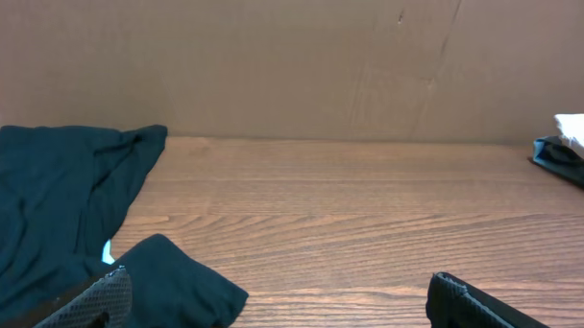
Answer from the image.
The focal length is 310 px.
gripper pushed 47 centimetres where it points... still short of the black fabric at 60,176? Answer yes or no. no
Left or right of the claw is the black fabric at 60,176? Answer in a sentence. That's left.
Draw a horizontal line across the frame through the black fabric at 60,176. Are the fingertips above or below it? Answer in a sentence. The fingertips appear below the black fabric at 60,176 in the frame.
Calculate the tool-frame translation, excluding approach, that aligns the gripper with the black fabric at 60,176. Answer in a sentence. Move the gripper 28.1 centimetres to the left and 10.4 centimetres down.
